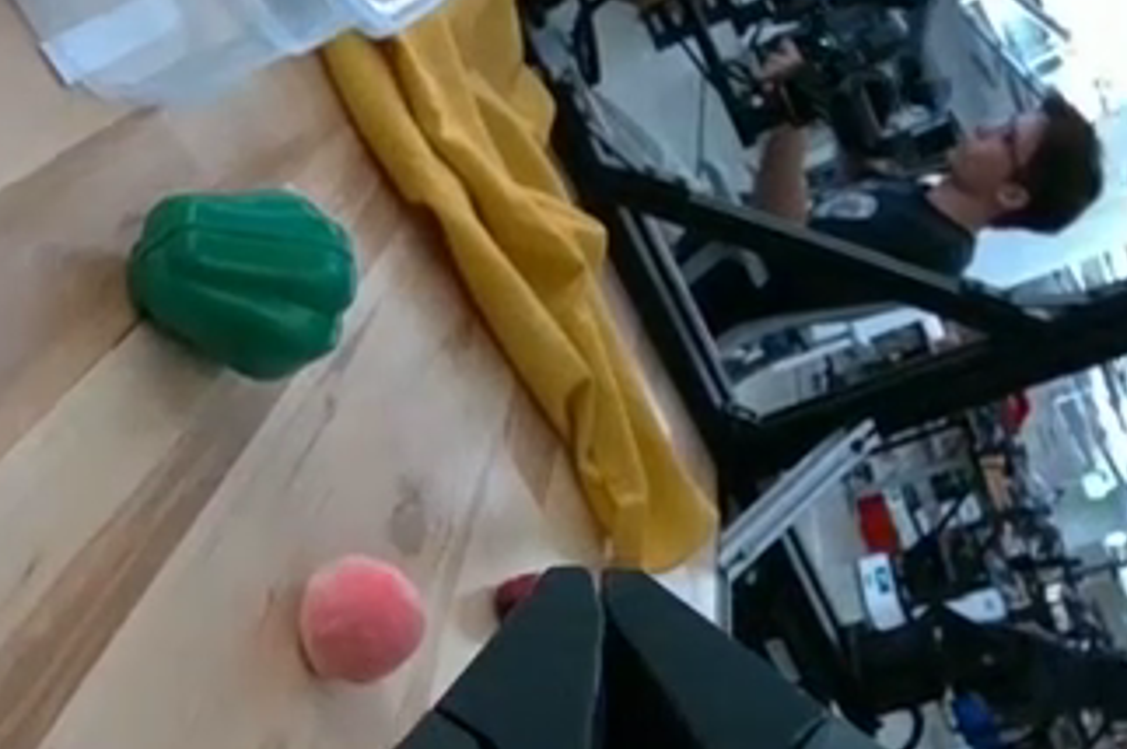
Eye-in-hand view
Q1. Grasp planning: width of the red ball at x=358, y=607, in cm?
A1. Something like 3.3 cm.

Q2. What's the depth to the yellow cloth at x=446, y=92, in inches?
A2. Its depth is about 20.0 in.

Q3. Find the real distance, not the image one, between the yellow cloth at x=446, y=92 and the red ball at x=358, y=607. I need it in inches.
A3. Best guess: 11.3 in.

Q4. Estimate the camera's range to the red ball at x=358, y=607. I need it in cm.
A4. I'd say 30.1 cm.

